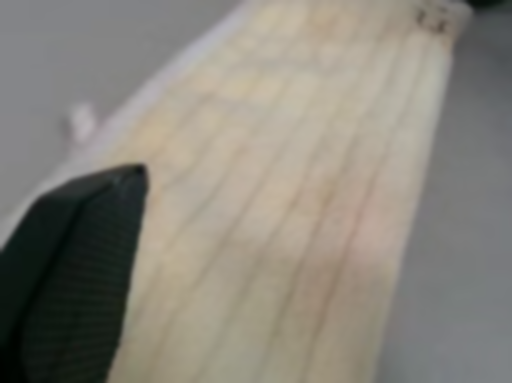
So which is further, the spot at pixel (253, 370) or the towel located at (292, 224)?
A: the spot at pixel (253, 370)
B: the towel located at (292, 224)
B: the towel located at (292, 224)
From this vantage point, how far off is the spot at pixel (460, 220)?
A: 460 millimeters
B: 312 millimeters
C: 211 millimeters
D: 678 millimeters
C: 211 millimeters
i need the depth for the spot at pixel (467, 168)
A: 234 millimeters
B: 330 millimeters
A: 234 millimeters
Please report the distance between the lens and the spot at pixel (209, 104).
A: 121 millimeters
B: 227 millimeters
B: 227 millimeters
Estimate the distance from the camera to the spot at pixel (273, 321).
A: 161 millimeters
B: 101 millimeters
A: 161 millimeters
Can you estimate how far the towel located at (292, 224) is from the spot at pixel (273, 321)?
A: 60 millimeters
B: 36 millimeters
B: 36 millimeters
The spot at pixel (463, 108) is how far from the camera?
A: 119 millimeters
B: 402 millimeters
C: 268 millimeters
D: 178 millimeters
C: 268 millimeters
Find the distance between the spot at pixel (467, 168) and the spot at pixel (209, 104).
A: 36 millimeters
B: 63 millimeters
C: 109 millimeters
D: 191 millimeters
C: 109 millimeters
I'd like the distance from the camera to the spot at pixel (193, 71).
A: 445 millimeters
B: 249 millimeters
B: 249 millimeters
